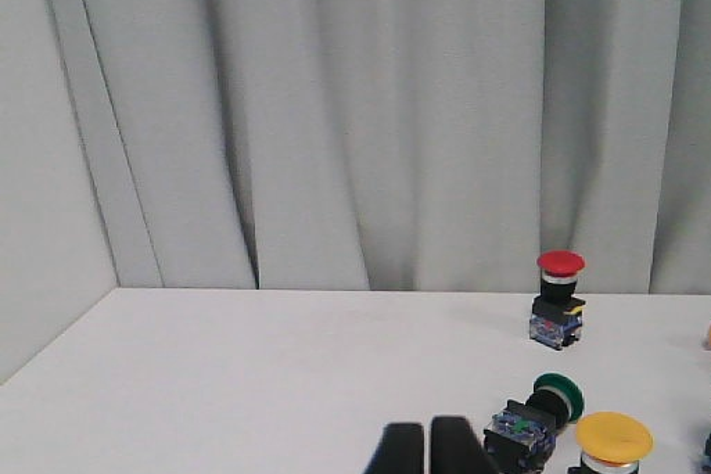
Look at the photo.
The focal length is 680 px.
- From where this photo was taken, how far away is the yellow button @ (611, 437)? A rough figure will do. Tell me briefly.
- Its depth is about 339 millimeters.
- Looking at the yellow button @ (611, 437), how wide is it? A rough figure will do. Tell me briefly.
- Maybe 36 millimeters.
